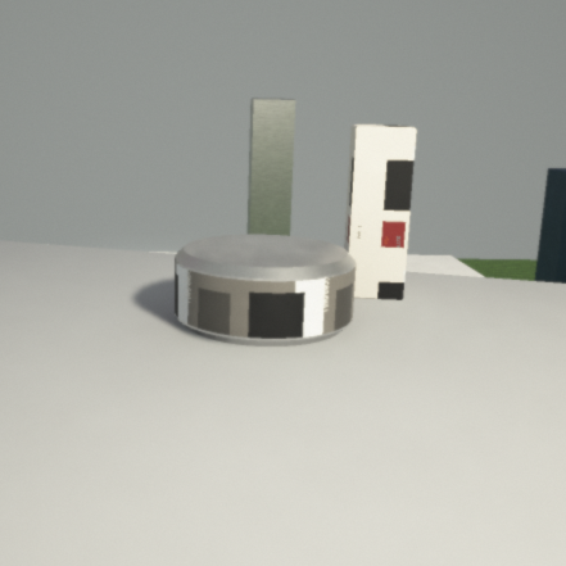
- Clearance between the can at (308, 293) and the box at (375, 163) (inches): 0.9
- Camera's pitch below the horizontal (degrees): 14
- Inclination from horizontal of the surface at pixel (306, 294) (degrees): 90
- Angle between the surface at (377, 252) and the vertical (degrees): 0
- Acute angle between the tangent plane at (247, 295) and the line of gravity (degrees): 0
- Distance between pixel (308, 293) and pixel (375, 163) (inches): 4.1
